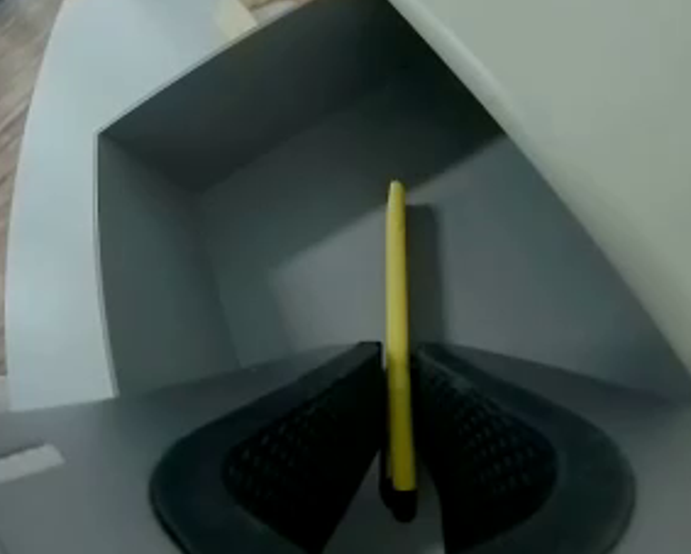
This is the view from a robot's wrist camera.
Q: Is it the case that the spot at (274, 189) is closer to the camera than the spot at (162, 269)?
Options: Yes | No
A: No
Q: Please tell me the depth of the spot at (521, 223) as seen from the camera.
Options: 53 mm | 540 mm | 249 mm | 114 mm
A: 114 mm
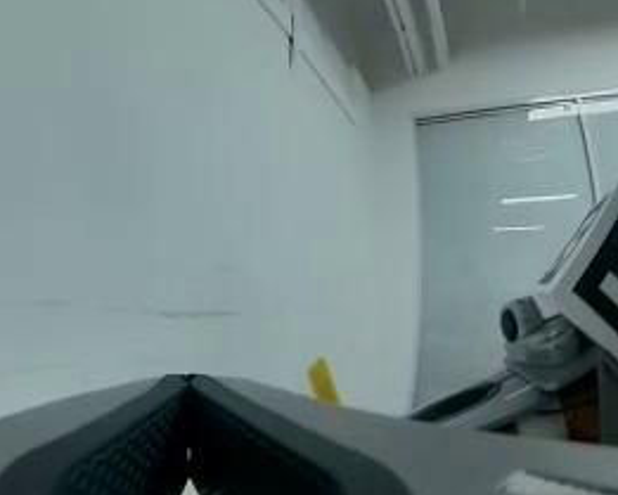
Q: Is it the case that the spot at (124, 316) is closer to the camera than the spot at (458, 148)?
Options: Yes | No
A: Yes
Q: Please tell me the depth of the spot at (403, 207) as seen from the camera.
Options: 1664 mm | 2421 mm | 1143 mm | 786 mm
A: 2421 mm
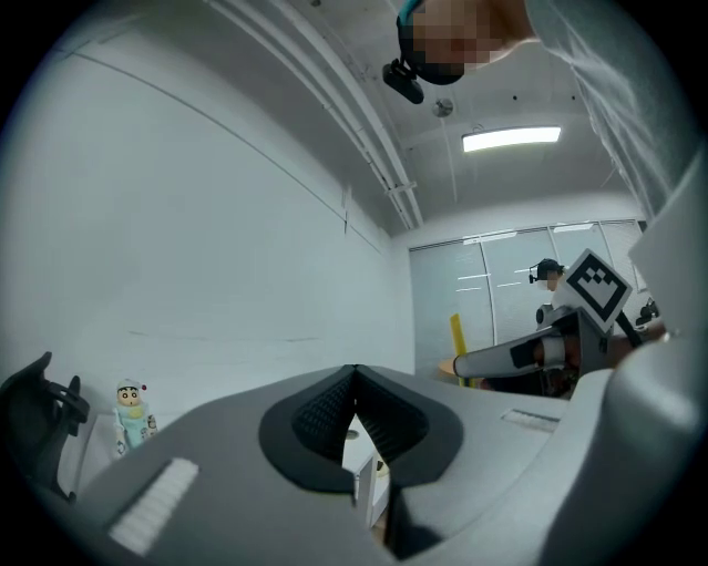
Q: Is it the case that the spot at (316, 320) is closer to the camera than the spot at (346, 322)?
Options: Yes | No
A: Yes
Q: Please tell me the depth of the spot at (303, 219) as seen from the camera.
Options: 1125 mm | 1788 mm
A: 1125 mm
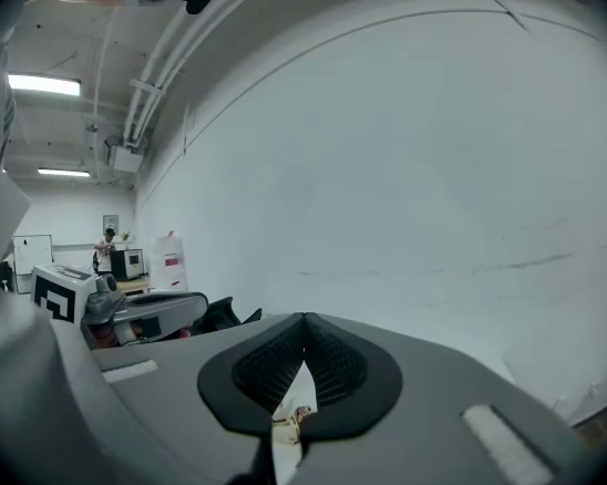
Q: Is it the case that the spot at (294, 162) is closer to the camera than the spot at (420, 107)?
Options: No | Yes
A: No
Q: Please tell me the depth of the spot at (440, 155) as seen from the camera.
Options: 380 mm | 1392 mm | 727 mm
A: 380 mm
